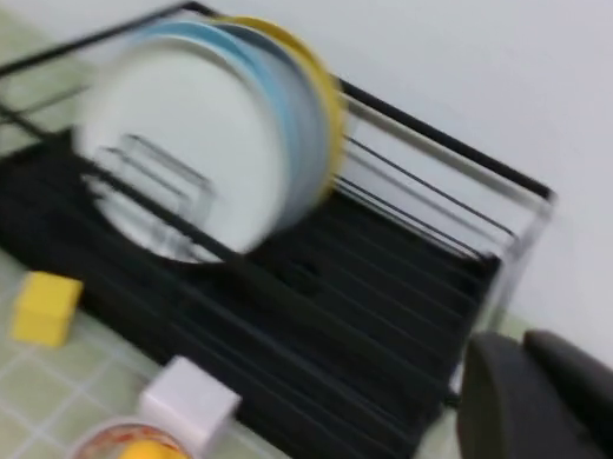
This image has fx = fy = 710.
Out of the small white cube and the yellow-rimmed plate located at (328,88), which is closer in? The small white cube
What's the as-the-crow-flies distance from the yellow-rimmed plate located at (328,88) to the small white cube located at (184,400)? 10.9 inches
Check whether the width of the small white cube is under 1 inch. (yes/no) No
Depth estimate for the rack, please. 17.4 inches
